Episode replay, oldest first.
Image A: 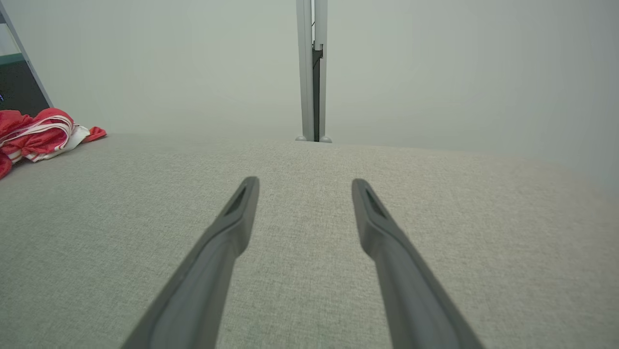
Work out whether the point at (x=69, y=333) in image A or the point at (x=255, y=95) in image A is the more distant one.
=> point at (x=255, y=95) in image A
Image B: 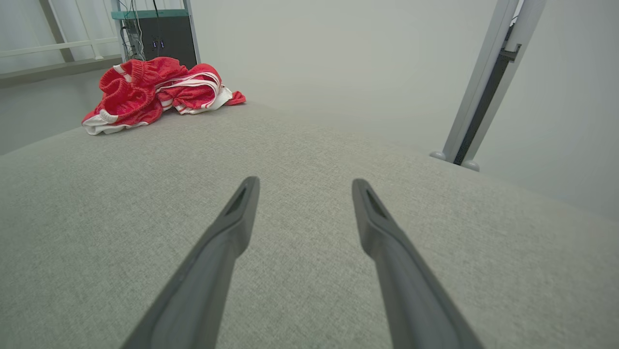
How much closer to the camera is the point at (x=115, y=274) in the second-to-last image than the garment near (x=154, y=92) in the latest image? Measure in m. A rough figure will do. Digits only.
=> 0.20
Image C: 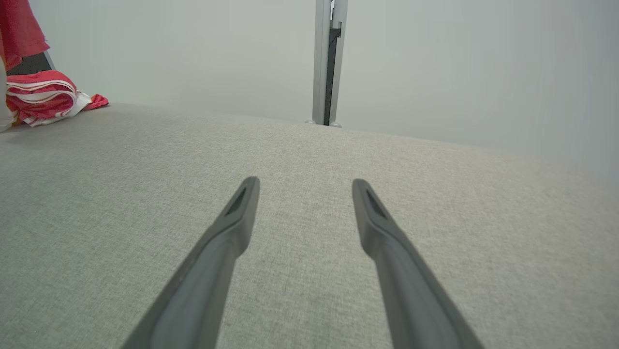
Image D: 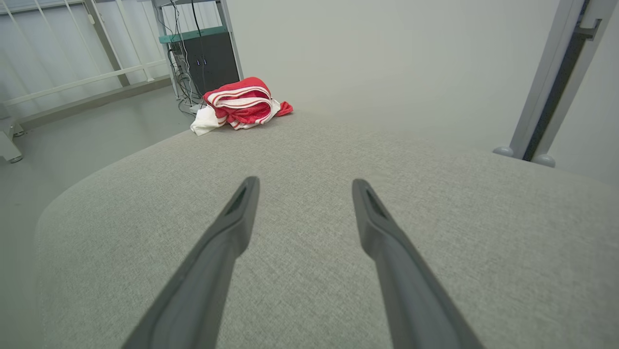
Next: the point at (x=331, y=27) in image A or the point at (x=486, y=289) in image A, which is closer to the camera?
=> point at (x=486, y=289) in image A
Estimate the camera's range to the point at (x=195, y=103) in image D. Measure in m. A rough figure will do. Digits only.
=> 2.19
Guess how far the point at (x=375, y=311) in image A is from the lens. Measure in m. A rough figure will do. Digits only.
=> 0.17
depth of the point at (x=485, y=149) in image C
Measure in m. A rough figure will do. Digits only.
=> 0.36
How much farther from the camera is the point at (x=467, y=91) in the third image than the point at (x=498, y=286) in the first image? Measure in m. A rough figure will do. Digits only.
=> 0.40
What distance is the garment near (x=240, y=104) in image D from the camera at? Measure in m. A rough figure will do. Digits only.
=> 0.44
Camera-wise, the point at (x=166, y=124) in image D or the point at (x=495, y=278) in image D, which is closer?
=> point at (x=495, y=278) in image D
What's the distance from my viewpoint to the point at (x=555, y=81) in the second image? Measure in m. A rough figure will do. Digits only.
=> 0.43
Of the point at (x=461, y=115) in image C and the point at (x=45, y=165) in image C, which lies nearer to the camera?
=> point at (x=45, y=165) in image C
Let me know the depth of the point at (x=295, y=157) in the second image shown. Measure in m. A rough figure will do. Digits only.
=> 0.31
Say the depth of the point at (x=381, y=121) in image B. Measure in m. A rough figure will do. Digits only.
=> 0.67
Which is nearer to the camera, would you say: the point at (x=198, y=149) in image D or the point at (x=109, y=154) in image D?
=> point at (x=198, y=149) in image D
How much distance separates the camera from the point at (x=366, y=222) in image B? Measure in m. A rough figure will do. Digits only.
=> 0.08
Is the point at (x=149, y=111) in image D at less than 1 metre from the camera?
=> no
